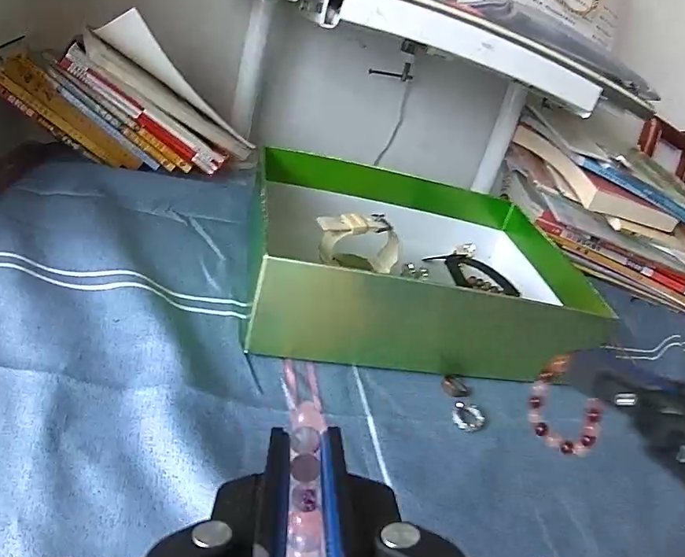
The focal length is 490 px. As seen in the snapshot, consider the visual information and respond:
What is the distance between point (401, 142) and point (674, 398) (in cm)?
59.0

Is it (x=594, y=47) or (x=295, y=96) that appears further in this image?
(x=295, y=96)

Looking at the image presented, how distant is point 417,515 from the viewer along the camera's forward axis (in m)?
0.230

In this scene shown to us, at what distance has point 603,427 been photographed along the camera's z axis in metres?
0.336

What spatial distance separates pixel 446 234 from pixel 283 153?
18.3 cm

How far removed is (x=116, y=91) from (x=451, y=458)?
44.3 centimetres

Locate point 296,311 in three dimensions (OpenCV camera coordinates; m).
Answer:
(-0.027, 0.020, 0.285)

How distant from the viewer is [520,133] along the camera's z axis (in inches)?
24.07

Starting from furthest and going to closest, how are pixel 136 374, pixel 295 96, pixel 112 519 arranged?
pixel 295 96
pixel 136 374
pixel 112 519

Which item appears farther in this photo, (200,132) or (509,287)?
(200,132)

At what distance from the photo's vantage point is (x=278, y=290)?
0.901 ft

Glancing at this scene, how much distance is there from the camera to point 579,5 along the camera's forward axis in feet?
1.583

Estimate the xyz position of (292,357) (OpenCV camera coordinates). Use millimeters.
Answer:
(-32, 50, 305)

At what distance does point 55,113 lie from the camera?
424mm

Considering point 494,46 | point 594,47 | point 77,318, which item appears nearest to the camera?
point 77,318

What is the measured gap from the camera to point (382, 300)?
0.290m

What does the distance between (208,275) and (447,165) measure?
0.472 metres

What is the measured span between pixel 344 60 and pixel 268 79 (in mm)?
104

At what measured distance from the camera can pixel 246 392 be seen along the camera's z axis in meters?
0.272

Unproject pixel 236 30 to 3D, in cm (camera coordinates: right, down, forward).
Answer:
(-12.9, -32.2, 55.3)

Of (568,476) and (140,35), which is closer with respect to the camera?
(568,476)

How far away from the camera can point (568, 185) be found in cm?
52.5

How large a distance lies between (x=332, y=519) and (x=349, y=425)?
19.8 cm
